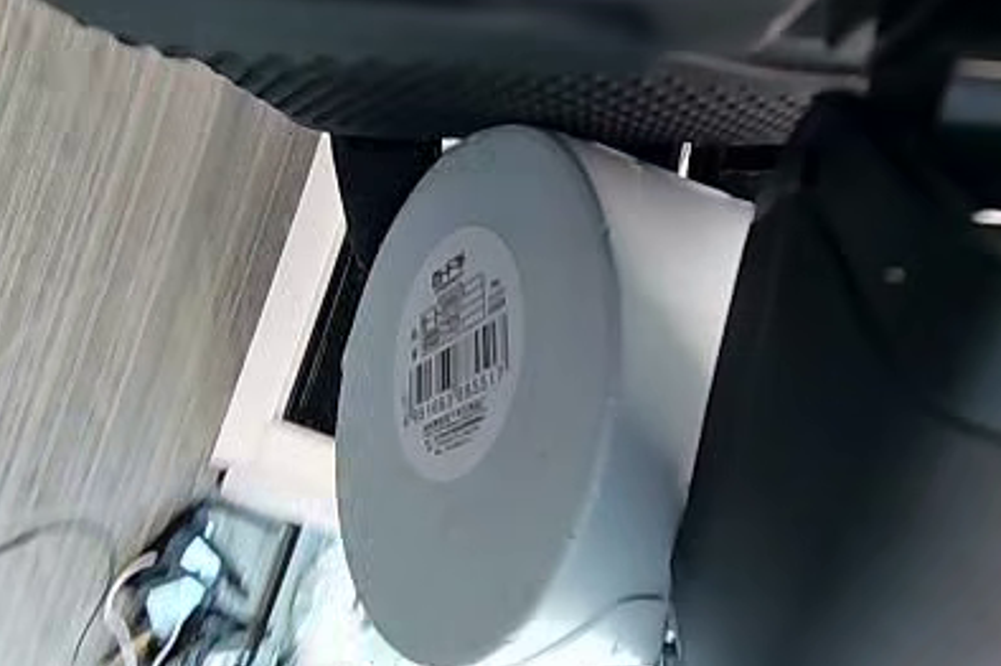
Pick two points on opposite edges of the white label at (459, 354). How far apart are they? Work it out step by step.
Physical size ~ 3.2 cm
Edges: (459, 230), (459, 474)
Apparent size = 474 - 230 = 244 px
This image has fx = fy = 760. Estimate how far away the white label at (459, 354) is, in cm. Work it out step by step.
Distance = focal length * physical size / apparent size = 760 * 3.2 / 244 = 10.0 cm
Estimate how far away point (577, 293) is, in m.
0.079
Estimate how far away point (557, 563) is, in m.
0.073
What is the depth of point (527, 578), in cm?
7.7
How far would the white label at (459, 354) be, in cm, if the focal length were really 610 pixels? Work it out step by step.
Distance = focal length * physical size / apparent size = 610 * 3.2 / 244 = 8.0 cm
